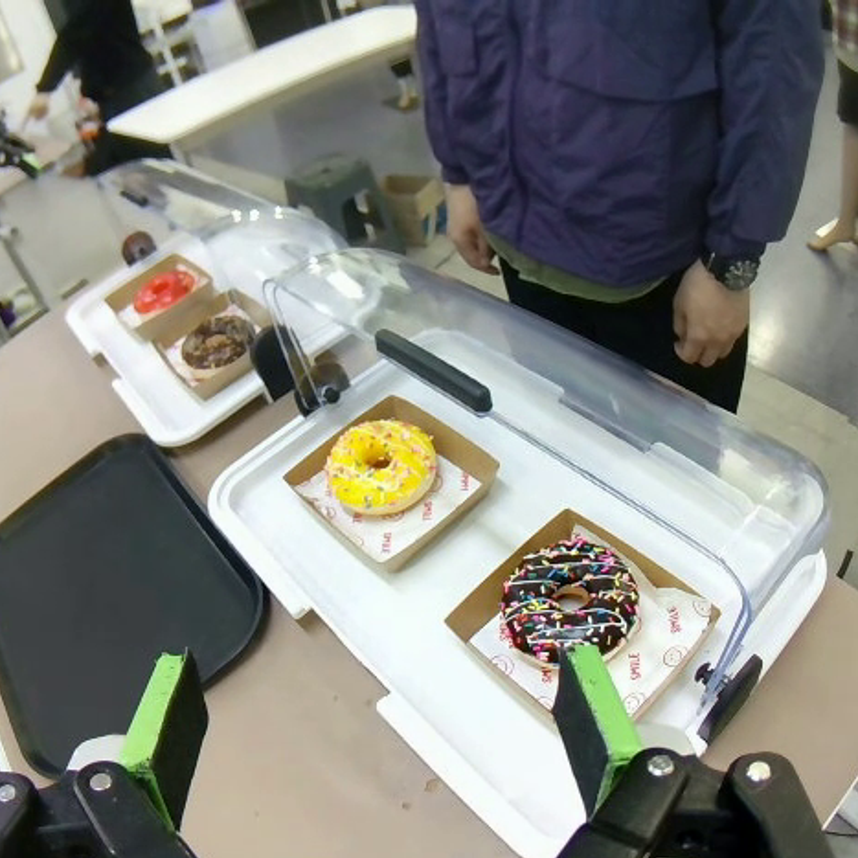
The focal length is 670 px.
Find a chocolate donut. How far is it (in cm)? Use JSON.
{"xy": [587, 570], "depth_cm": 43.6}
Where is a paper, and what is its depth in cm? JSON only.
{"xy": [381, 537], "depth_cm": 53.1}
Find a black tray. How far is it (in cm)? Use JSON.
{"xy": [109, 574], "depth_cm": 57.6}
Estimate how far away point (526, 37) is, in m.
0.530
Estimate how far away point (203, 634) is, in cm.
51.3
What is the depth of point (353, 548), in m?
0.532
